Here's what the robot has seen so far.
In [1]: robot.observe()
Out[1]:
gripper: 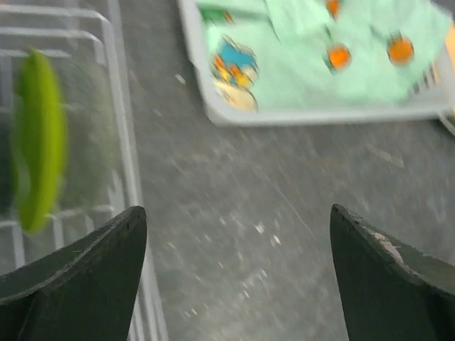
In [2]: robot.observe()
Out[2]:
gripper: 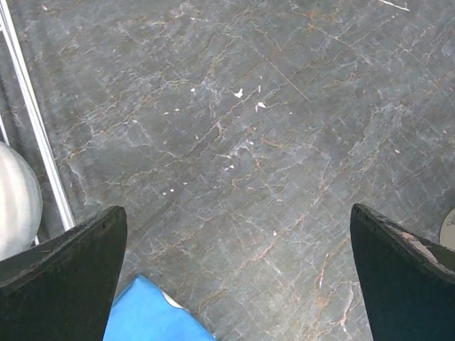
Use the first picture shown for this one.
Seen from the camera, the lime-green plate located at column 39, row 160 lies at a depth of 28.4 cm.
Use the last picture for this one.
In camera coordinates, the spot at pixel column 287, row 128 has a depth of 38.8 cm.
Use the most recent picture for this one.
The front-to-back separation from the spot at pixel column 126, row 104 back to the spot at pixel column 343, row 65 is 6.3 cm.
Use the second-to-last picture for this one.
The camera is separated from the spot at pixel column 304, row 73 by 50.0 cm.
